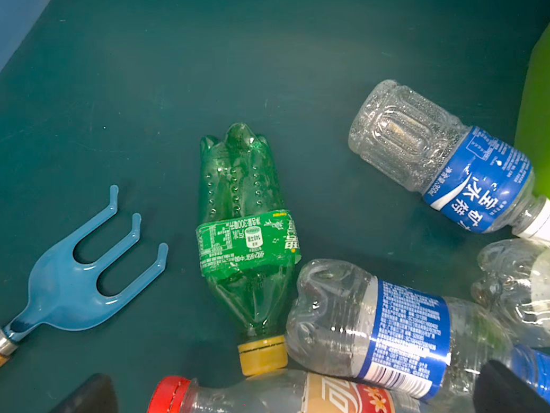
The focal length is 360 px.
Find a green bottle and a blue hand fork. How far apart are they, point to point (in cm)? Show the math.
Green bottle: at (249, 246), depth ≈ 23.4 cm
Blue hand fork: at (69, 303), depth ≈ 24.5 cm
Gap across the image ≈ 13.1 cm
Depth gap = 24.5 − 23.4 = 1.1 cm
Distance = √(gap across the image² + depth gap²) = √(13.1² + 1.1²) = 13.1 cm
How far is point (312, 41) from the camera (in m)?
0.375
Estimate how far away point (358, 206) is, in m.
0.293
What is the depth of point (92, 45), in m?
0.364
